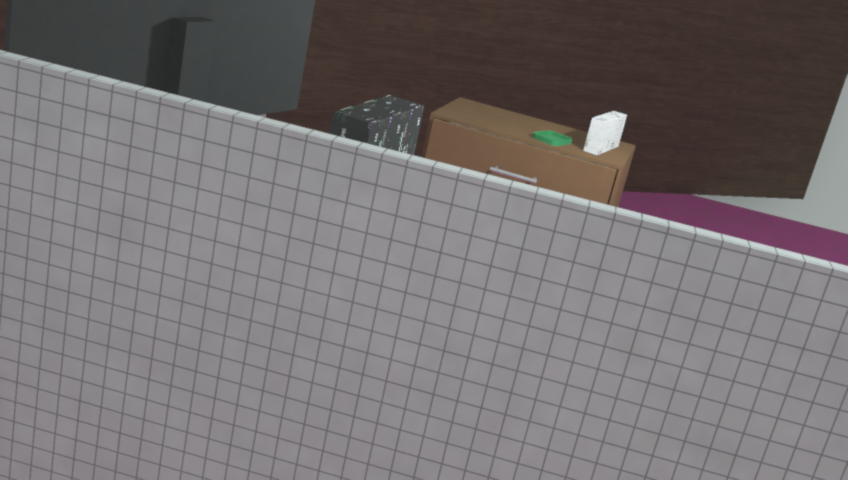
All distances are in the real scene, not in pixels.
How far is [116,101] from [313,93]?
370.5 centimetres

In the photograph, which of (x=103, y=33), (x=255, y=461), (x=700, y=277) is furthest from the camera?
(x=103, y=33)

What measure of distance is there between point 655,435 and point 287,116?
3.81m

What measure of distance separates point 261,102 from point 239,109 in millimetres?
50

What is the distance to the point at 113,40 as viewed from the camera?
1293mm

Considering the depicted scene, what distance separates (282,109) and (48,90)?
2.210 feet

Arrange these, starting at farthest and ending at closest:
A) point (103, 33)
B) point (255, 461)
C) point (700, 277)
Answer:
point (103, 33), point (255, 461), point (700, 277)

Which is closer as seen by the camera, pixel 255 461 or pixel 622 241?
pixel 622 241

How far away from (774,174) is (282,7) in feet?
17.03

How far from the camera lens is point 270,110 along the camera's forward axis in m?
1.61

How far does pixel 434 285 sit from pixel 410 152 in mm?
567

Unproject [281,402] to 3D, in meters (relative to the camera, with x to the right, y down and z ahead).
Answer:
(-0.143, 0.163, 1.040)

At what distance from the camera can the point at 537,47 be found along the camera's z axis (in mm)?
5075

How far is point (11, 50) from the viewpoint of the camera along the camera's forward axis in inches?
46.06

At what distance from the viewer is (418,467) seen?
3.388ft

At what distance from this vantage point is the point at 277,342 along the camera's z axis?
102.0cm

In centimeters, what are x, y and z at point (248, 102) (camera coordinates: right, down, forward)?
(-26.4, -20.7, 156.2)

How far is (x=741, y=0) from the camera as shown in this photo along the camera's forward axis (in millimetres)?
5541

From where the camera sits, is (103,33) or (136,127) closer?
(136,127)

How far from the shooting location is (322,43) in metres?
4.56

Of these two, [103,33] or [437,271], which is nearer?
[437,271]

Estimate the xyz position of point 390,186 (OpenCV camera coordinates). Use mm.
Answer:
(-31, -49, 948)

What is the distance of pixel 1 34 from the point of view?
12.966 feet
